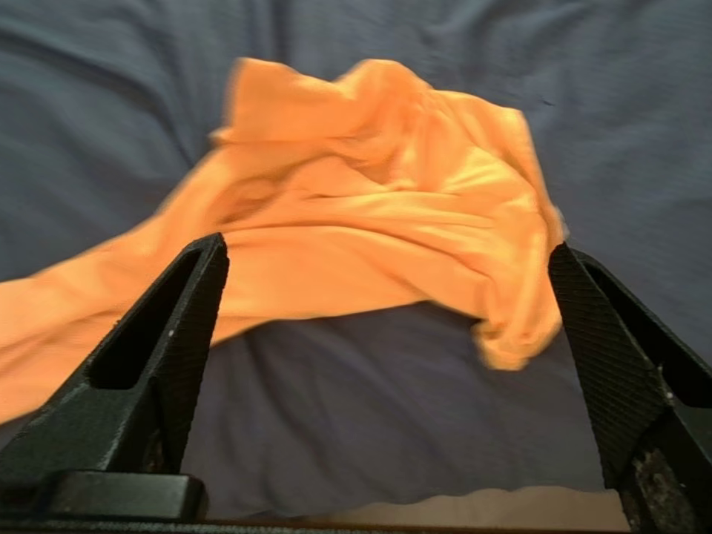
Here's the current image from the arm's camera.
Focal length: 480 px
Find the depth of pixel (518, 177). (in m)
Roughly 0.358 meters.

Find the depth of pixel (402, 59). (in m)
Roughly 0.415 meters.

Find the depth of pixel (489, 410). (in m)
Roughly 0.337 meters.

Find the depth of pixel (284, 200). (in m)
Roughly 0.345 meters.

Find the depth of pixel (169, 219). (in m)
Roughly 0.324 meters.

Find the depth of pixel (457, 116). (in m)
Roughly 0.387 meters.

